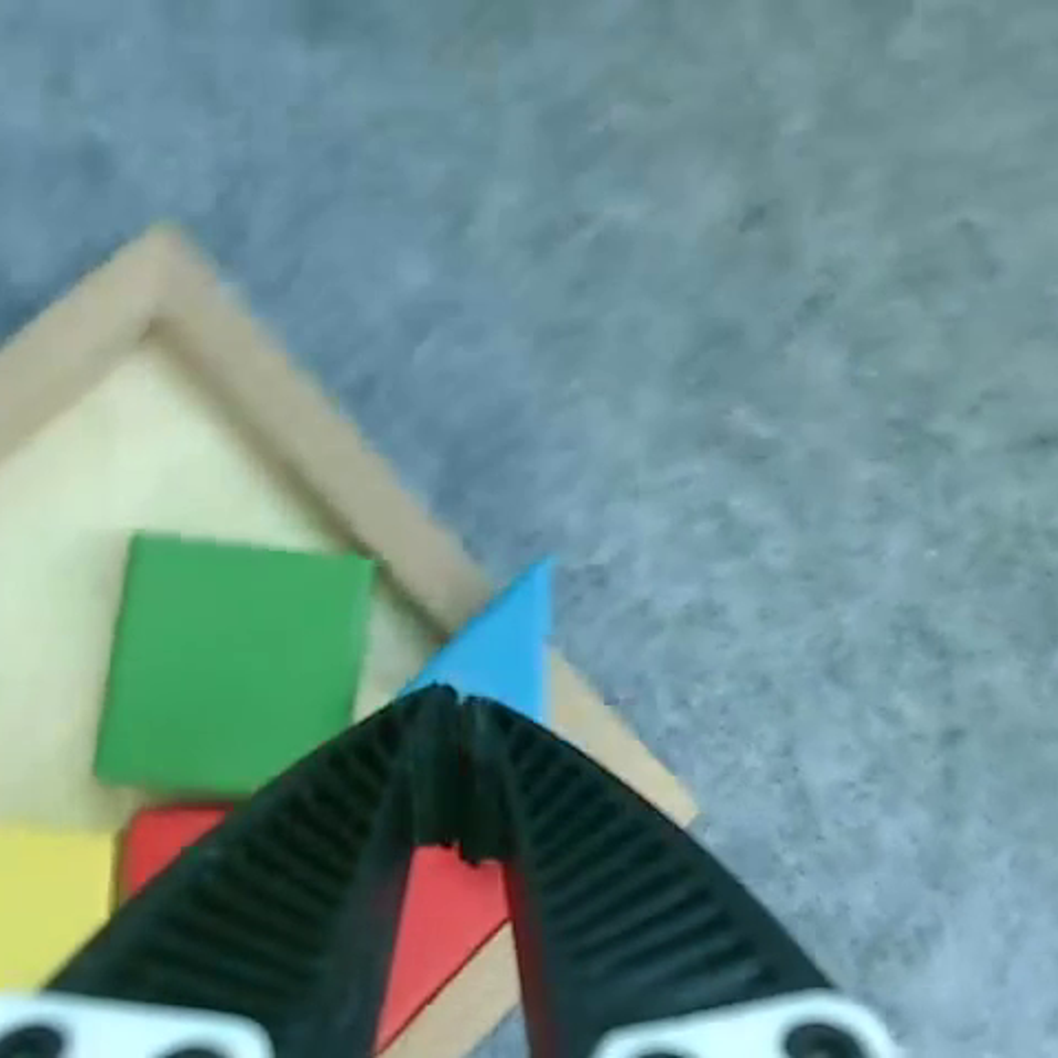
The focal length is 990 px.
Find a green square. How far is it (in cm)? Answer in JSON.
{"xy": [230, 657], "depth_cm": 14.3}
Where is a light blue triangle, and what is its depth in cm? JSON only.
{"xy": [499, 635], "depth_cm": 14.0}
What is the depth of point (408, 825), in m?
0.11
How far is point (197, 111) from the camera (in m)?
0.16
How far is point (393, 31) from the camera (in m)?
0.17
